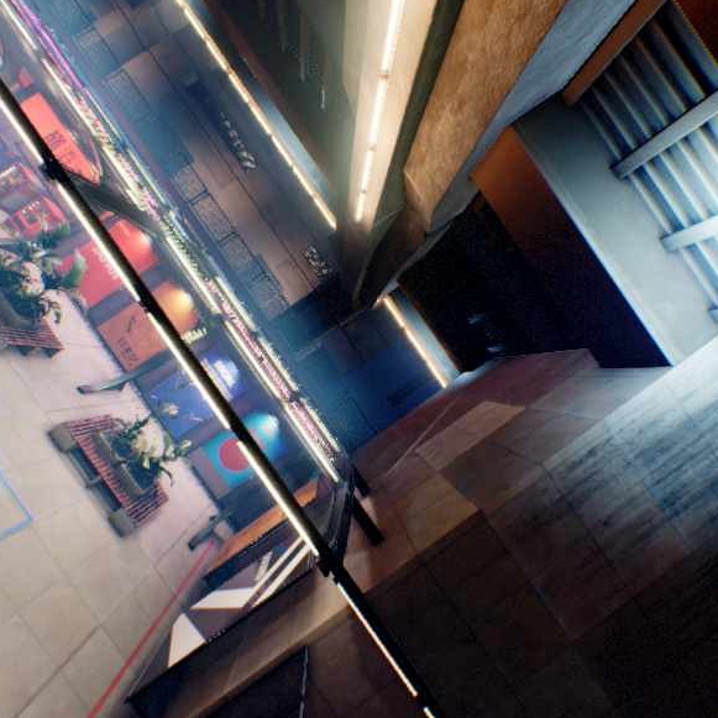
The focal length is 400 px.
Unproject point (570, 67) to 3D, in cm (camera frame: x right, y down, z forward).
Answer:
(377, -521, 735)

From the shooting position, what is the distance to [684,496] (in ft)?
26.4

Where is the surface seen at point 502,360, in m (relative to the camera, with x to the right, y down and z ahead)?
(6.29, 0.08, 17.63)

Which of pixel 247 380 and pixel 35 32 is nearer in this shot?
pixel 35 32

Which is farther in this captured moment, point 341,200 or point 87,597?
point 341,200

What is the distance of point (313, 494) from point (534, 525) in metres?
7.22

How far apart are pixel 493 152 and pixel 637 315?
4.58 metres

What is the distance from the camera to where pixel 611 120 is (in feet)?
25.9

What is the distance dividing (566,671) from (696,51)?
35.9 ft

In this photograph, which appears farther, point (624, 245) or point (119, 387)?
point (119, 387)

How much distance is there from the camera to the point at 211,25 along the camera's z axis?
2452 cm

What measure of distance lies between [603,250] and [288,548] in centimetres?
969

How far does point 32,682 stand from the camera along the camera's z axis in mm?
7292

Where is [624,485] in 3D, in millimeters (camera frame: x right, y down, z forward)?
(5273, 2518, 7968)

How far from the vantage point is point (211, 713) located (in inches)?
280

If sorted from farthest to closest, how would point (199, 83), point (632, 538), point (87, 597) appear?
1. point (199, 83)
2. point (87, 597)
3. point (632, 538)

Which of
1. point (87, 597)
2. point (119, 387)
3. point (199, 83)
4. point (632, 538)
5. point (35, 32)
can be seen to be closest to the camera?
point (632, 538)

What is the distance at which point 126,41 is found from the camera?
4107 centimetres

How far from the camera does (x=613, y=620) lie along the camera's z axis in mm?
7839

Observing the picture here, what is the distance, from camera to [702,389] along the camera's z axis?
321 inches

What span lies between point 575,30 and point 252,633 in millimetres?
12576

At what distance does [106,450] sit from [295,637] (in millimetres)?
8997

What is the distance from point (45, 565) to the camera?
9016mm
